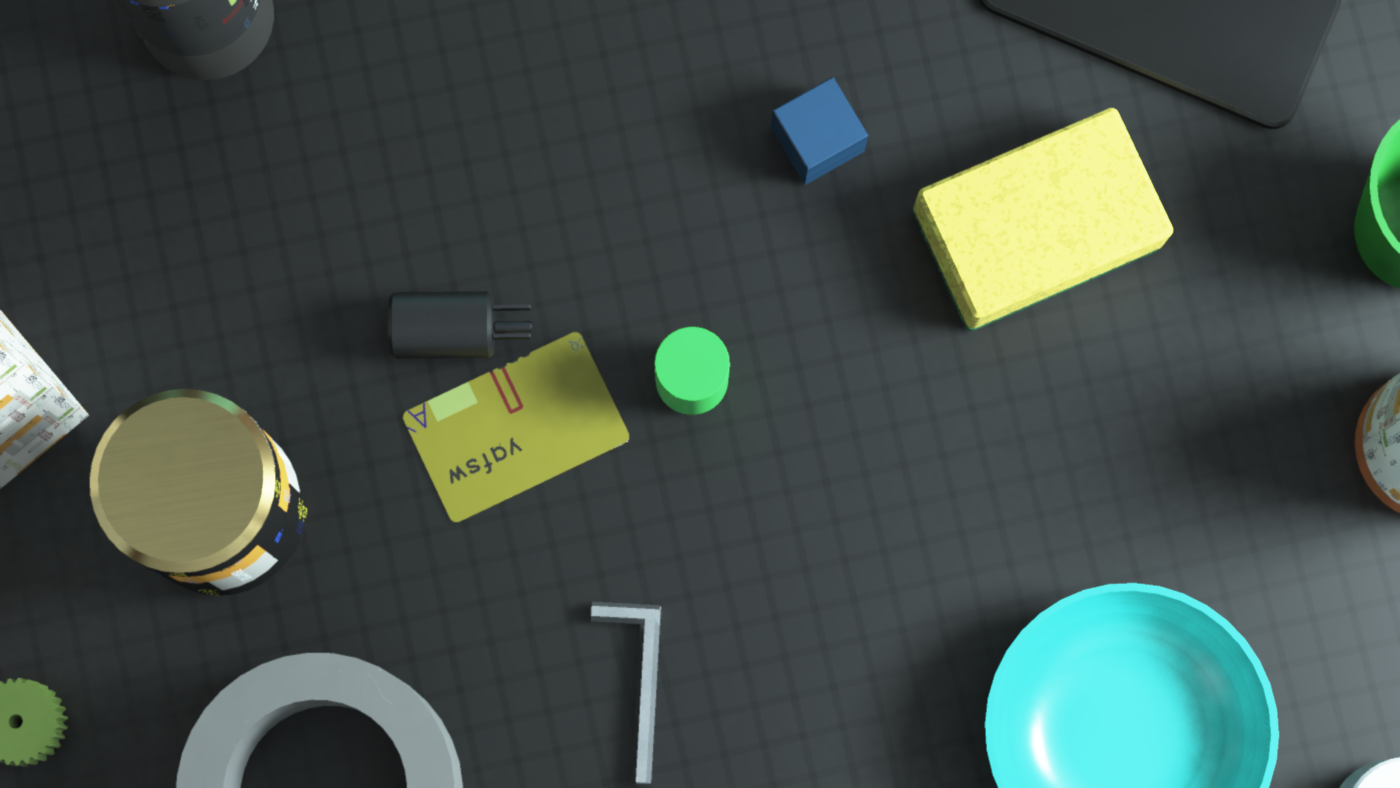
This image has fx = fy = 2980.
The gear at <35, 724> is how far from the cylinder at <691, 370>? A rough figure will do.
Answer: approx 0.3m
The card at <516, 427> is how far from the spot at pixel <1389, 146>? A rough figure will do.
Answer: approx 0.4m
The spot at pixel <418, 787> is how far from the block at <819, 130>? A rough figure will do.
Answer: approx 0.3m
